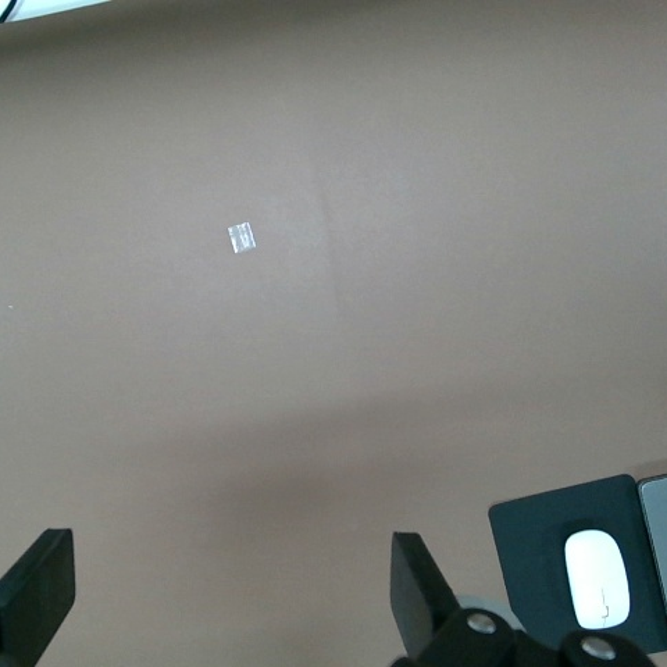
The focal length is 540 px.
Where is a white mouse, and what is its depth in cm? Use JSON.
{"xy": [599, 578], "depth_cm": 58.6}
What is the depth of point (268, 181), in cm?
59.2
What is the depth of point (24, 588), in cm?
12.0
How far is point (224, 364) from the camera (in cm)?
61.1
